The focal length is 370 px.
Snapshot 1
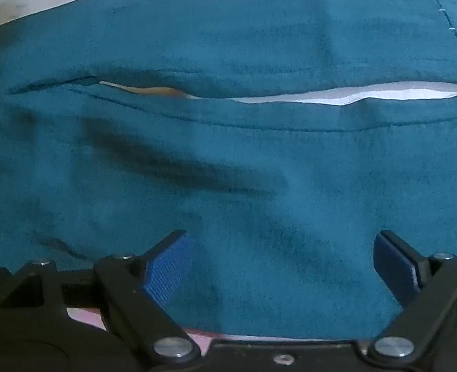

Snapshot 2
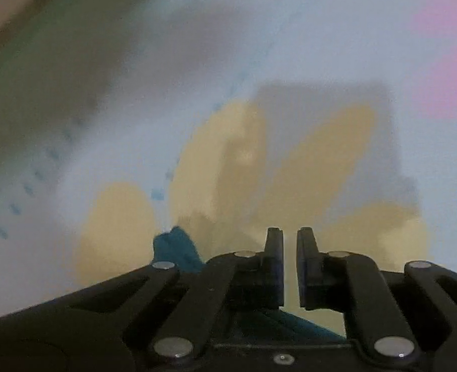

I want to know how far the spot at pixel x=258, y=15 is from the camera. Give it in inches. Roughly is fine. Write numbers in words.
Thirteen inches
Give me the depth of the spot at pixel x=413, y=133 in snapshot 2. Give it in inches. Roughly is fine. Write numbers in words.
Eight inches
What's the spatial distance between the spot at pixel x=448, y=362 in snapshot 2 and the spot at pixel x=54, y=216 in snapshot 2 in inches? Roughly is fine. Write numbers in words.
Eleven inches
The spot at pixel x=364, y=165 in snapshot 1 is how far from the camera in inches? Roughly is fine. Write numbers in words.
Eleven inches
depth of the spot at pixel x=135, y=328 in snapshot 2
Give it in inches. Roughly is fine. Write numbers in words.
Three inches
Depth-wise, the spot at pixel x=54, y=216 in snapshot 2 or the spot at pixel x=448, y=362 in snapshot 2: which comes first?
The spot at pixel x=448, y=362 in snapshot 2
